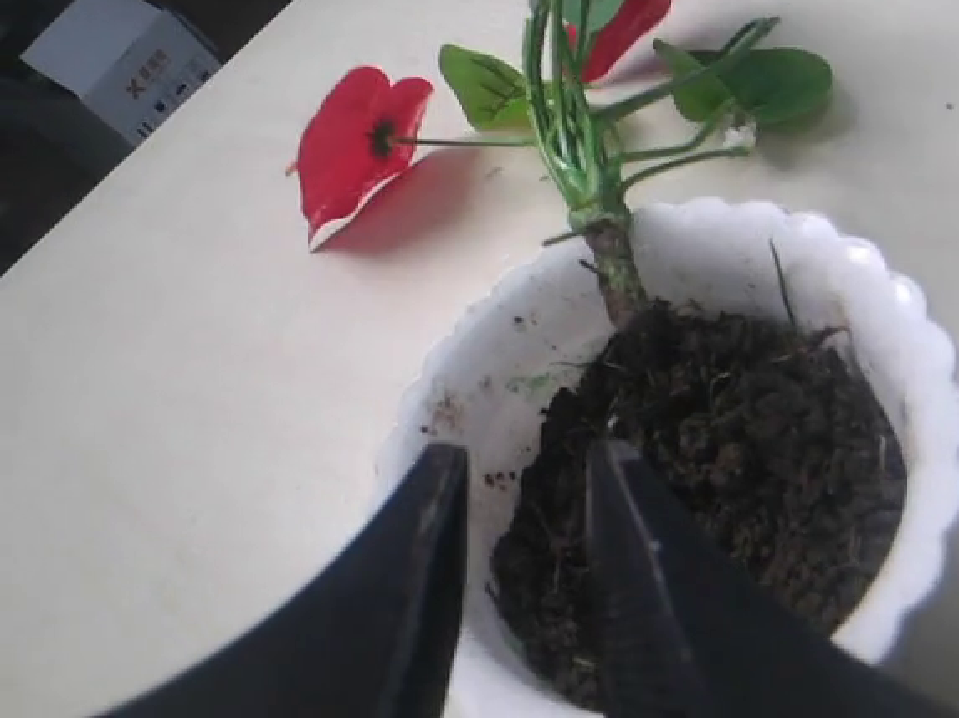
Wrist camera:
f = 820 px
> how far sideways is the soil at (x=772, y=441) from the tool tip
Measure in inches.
right 2.0 in
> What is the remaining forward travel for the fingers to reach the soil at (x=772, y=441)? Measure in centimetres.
4.5 cm
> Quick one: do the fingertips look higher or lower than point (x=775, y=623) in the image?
higher
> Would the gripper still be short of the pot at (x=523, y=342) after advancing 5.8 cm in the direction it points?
yep
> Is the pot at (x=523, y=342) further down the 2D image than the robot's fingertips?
nope
